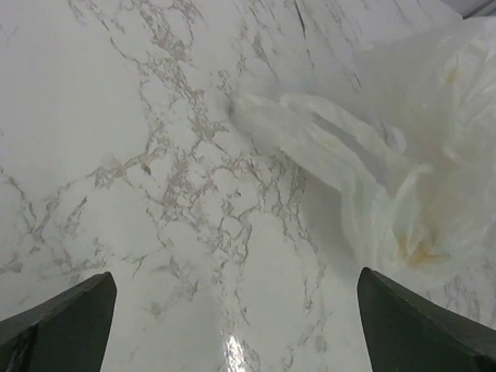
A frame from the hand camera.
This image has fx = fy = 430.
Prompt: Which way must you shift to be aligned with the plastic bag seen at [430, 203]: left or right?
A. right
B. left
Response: A

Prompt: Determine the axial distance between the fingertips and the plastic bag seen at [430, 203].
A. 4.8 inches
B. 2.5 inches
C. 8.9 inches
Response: A

